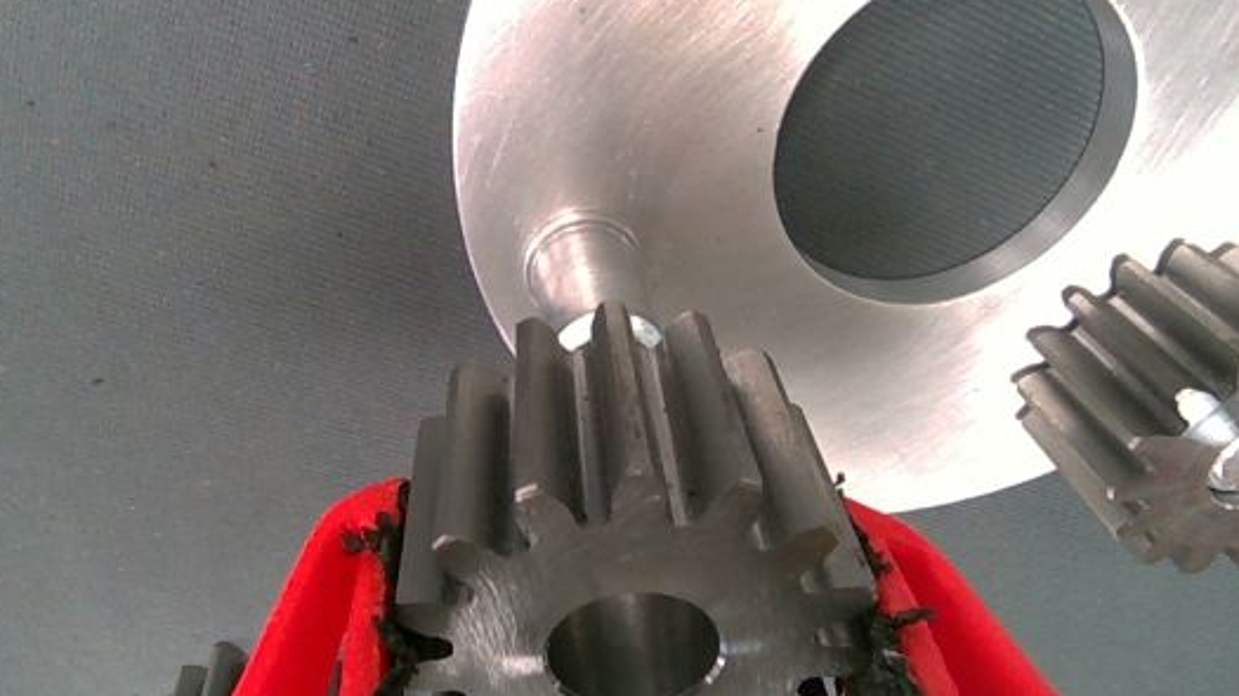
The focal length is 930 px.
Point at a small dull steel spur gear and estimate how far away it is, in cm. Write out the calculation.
Pixel: (636, 565)
Edges: (397, 595), (838, 499)
Span in pixels = sqrt((838 - 397)**2 + (595 - 499)**2) = 451 px
Real span ~ 3.7 cm
Depth = focal length * real span / span in pixels = 930 * 3.7 / 451 = 7.6 cm
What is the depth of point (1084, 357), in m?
0.138
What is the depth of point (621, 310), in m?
0.088
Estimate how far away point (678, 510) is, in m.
0.072
